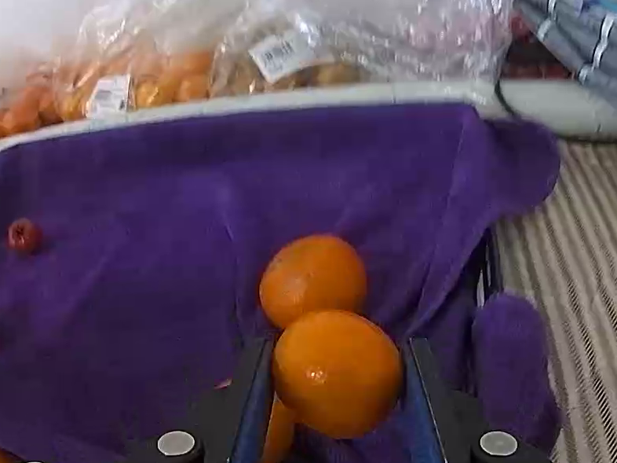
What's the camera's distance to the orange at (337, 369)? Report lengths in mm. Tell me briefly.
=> 103 mm from the camera.
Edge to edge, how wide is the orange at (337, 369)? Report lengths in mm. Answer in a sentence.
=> It's about 31 mm across.
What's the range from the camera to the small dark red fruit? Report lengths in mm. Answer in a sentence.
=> I'd estimate 251 mm.
